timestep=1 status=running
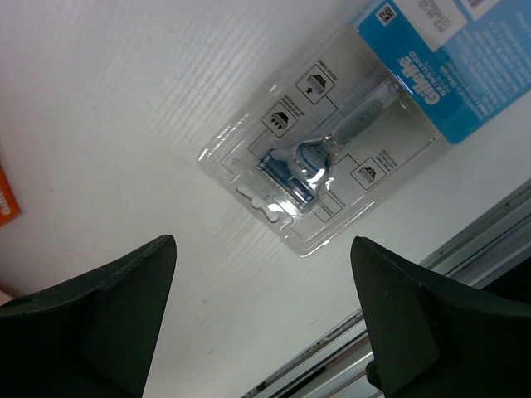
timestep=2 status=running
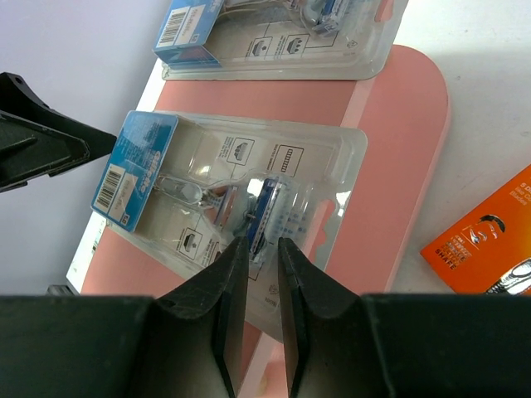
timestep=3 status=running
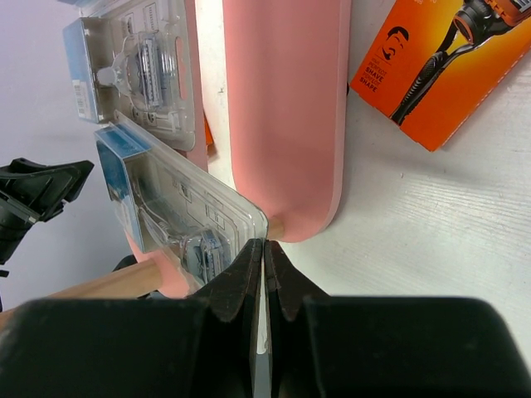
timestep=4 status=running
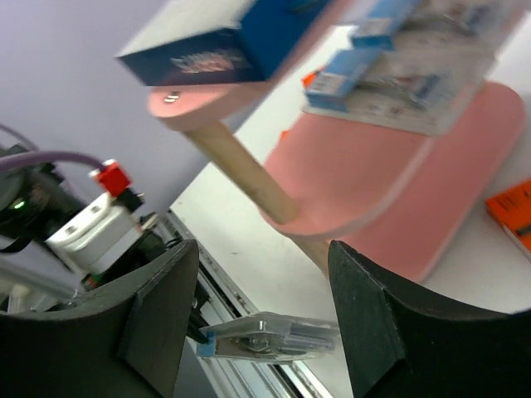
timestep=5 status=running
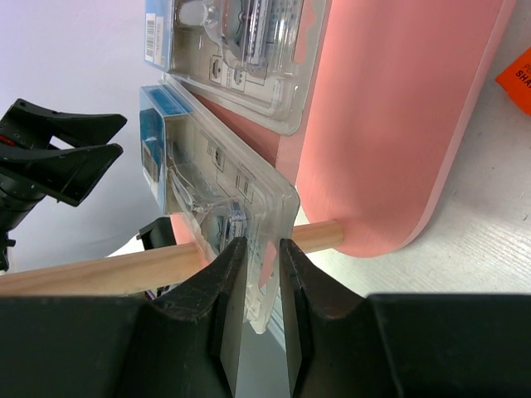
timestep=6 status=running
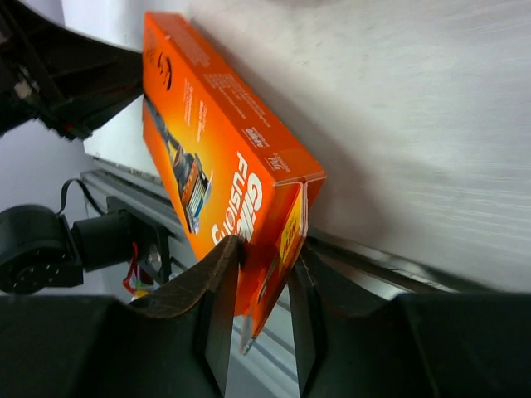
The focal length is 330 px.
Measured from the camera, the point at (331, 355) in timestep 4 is 0.430 metres away.
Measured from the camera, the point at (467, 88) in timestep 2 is 0.315 metres away.
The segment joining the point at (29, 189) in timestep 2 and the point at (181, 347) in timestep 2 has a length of 0.749 metres.
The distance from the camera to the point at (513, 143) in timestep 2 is 0.280 metres.
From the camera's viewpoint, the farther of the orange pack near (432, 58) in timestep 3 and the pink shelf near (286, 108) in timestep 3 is the pink shelf.
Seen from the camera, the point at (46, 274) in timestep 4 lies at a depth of 0.798 metres.
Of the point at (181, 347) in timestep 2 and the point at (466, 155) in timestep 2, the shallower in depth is the point at (181, 347) in timestep 2.
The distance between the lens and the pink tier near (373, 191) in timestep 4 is 0.301 metres.
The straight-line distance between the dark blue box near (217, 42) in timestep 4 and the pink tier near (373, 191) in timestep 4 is 0.198 metres.
